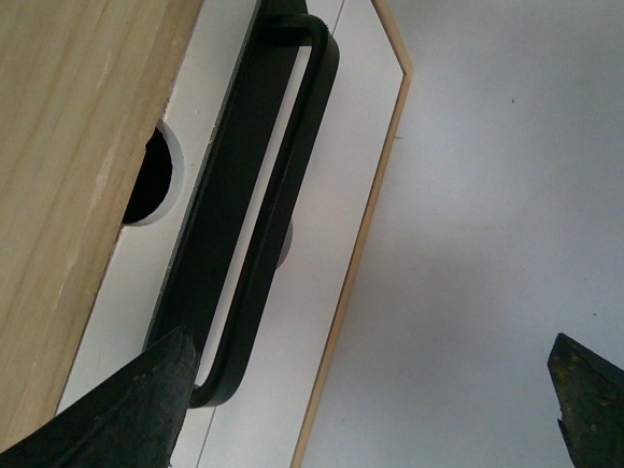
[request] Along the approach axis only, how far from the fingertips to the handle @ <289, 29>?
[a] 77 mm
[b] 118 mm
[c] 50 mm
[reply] b
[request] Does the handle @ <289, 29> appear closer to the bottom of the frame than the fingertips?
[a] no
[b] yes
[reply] a
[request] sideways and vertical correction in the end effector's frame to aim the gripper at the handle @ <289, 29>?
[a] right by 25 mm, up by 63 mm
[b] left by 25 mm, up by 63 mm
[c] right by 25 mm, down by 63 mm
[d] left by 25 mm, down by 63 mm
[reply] b
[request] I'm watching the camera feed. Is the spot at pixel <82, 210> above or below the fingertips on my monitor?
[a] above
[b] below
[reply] a
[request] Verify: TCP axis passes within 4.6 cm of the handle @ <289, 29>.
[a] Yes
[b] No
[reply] b
